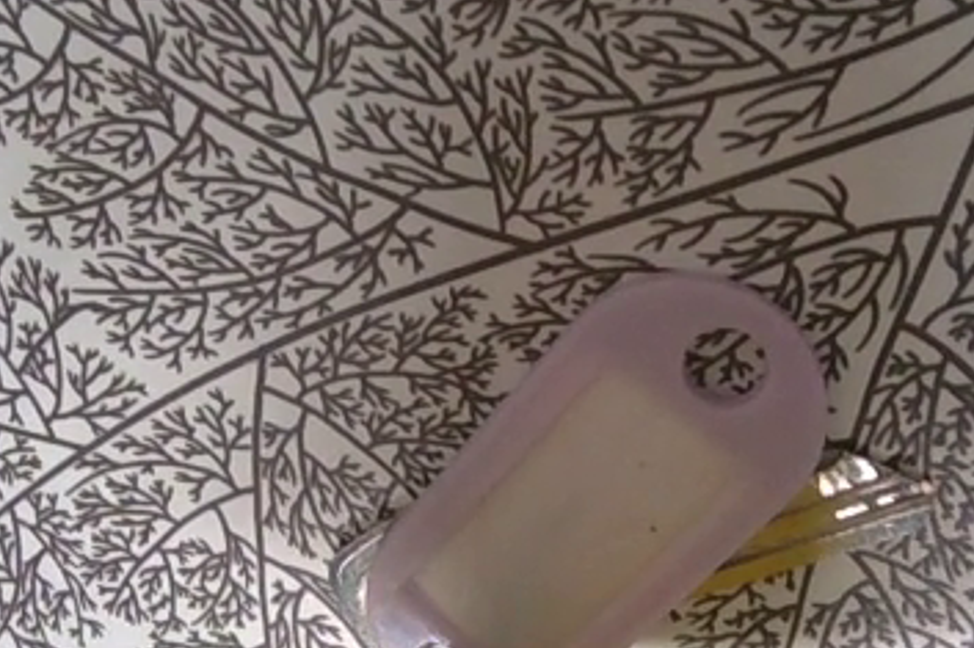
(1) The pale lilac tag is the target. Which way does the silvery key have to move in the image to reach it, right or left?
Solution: left
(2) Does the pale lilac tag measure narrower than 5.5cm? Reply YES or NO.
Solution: YES
